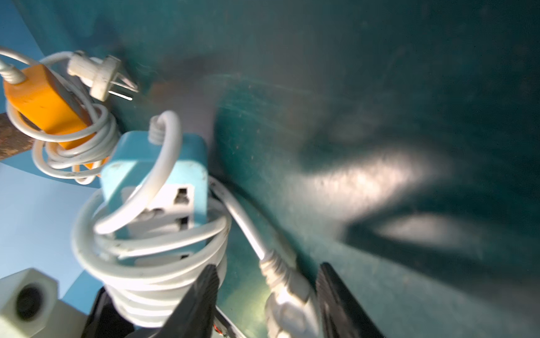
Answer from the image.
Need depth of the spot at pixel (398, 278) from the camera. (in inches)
Looks like 3.5 inches.
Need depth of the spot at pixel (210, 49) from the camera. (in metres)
Somewhere near 0.096 metres.
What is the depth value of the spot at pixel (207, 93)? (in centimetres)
It's 11.3 centimetres away.
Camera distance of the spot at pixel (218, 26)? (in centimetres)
It's about 8.7 centimetres away.
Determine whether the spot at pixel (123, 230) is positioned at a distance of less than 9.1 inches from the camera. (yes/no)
Yes
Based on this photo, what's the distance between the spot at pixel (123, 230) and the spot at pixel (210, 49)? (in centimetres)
About 9.6 centimetres, straight-line.
